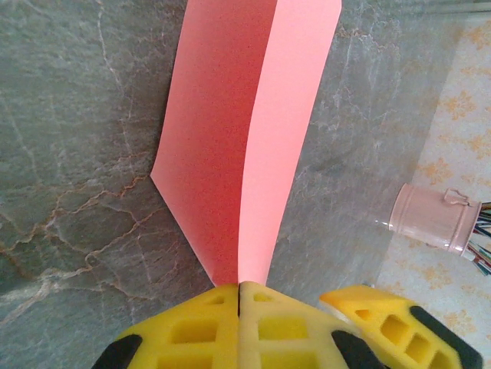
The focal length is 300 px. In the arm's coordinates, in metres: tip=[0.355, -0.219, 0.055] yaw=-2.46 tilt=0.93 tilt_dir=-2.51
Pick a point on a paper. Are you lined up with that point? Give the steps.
Paper: at (251, 57)
Where the gripper would land if it went straight down: (160, 246)
Gap right in the picture ≈ 0.019 m
Gap up in the picture ≈ 0.067 m
Picture right, in the arm's axes = (cos(yaw), sin(yaw)) = (cos(-2.46), sin(-2.46)) = (-0.777, -0.630)
Picture up, in the arm's axes = (-sin(yaw), cos(yaw)) = (0.630, -0.777)
Move = gap right · picture right + gap up · picture up = 0.019 · (-0.777, -0.630) + 0.067 · (0.630, -0.777) = (0.027, -0.064) m
Goal = tip + move = (0.355, -0.219) + (0.027, -0.064) = (0.382, -0.283) m
Distance to move = √(0.027² + (-0.064)²) = 0.069 m
Lined up (within 0.02 m)? 0.069 ≥ 0.02, so no
